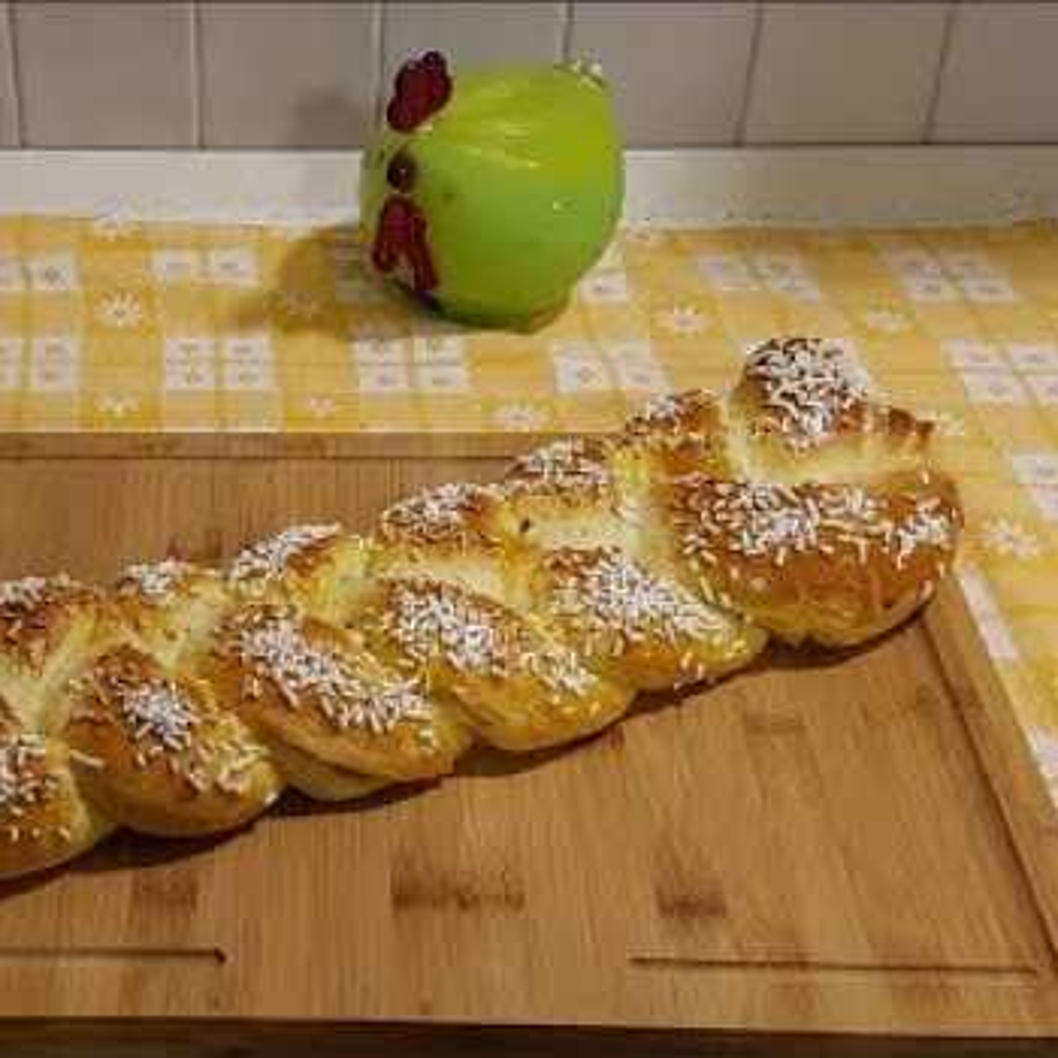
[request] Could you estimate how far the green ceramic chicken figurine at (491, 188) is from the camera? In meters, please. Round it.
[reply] The camera is 1.15 meters from the green ceramic chicken figurine at (491, 188).
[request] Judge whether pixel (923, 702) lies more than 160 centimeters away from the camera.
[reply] no
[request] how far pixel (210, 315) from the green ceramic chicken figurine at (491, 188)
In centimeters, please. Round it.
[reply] About 15 centimeters apart.
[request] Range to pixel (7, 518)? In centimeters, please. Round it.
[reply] I'd say 107 centimeters.
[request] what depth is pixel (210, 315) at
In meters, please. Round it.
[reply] Close to 1.23 meters.
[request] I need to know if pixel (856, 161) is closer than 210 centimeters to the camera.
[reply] yes
